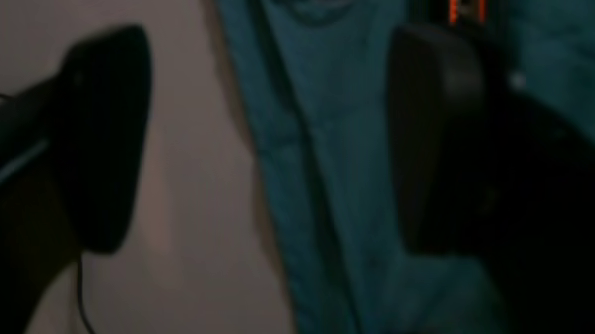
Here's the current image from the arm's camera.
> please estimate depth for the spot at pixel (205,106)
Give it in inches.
13.0
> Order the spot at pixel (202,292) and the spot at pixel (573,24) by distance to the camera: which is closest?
spot at pixel (573,24)
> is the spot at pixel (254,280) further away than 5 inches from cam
Yep
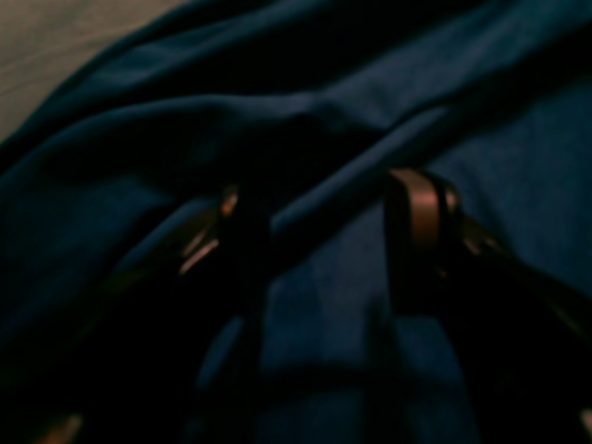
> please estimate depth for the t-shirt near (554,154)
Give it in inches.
5.5
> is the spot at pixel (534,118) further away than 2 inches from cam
Yep
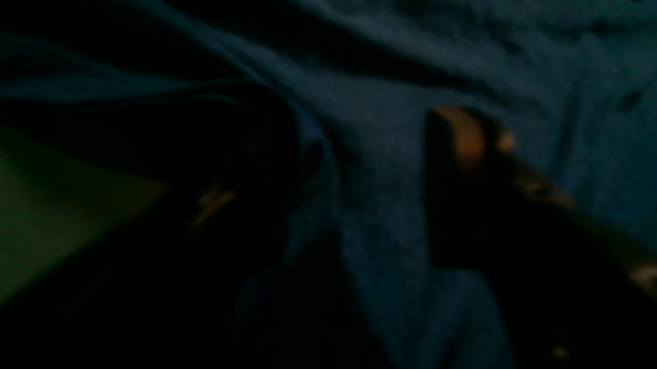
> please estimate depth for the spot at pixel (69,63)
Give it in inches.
4.3
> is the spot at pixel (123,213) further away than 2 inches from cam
Yep
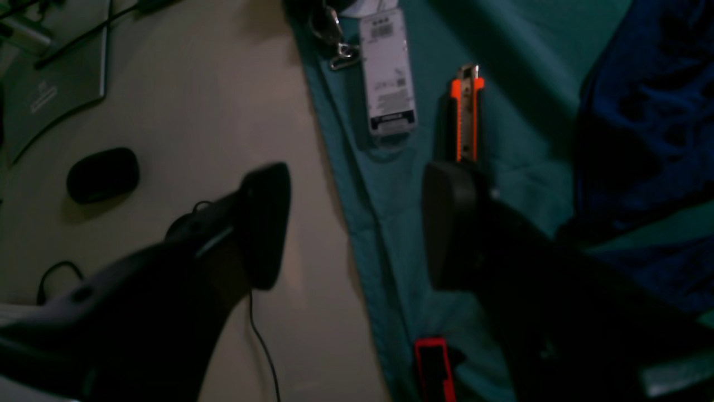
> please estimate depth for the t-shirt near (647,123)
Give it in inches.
9.6
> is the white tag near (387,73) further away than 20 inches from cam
Nope
